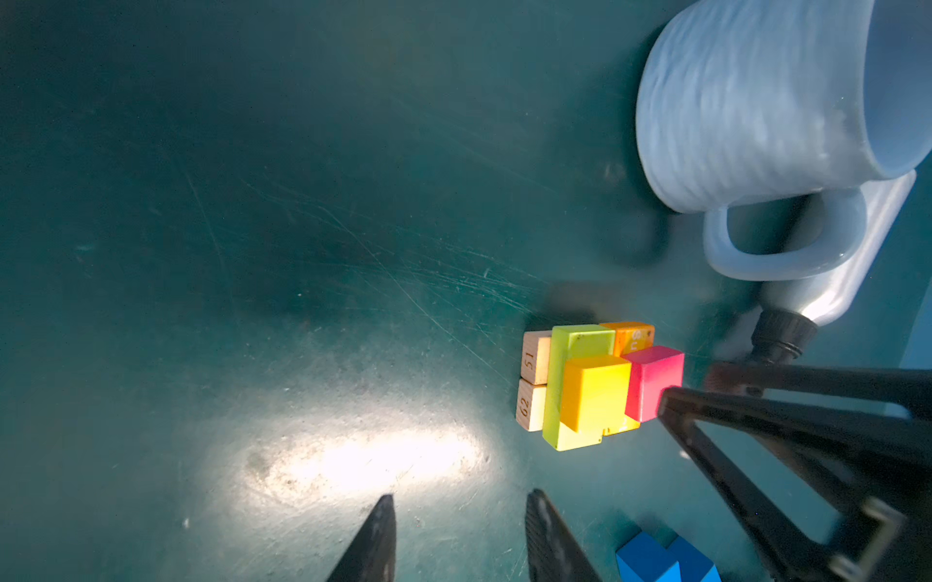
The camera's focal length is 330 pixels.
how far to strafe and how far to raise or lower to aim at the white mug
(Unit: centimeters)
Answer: Approximately 12.6cm right and 10.4cm up.
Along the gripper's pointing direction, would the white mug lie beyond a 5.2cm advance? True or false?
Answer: true
